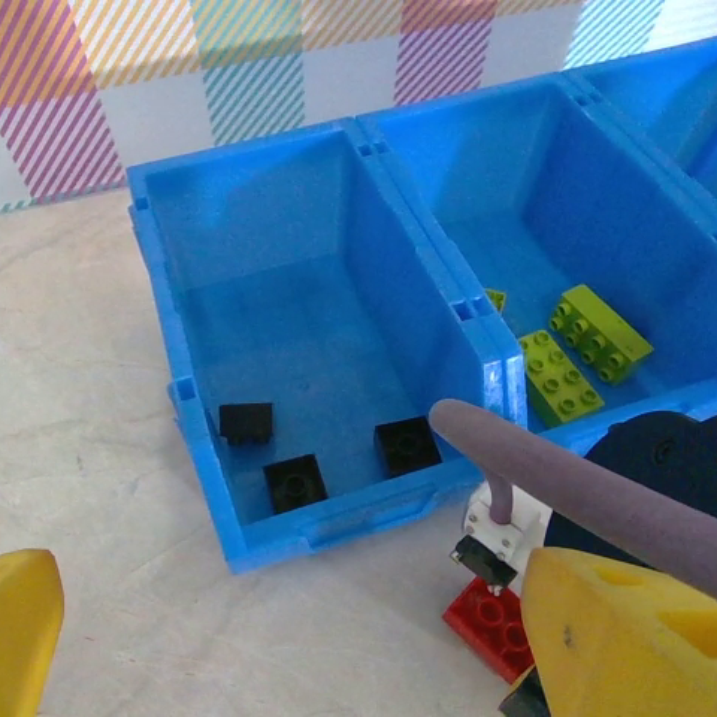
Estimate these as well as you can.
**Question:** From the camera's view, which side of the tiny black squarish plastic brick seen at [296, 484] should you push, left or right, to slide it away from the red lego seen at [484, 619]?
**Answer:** right

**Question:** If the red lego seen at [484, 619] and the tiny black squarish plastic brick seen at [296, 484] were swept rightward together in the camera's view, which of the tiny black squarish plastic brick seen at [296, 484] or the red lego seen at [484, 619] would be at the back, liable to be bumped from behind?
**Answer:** the tiny black squarish plastic brick

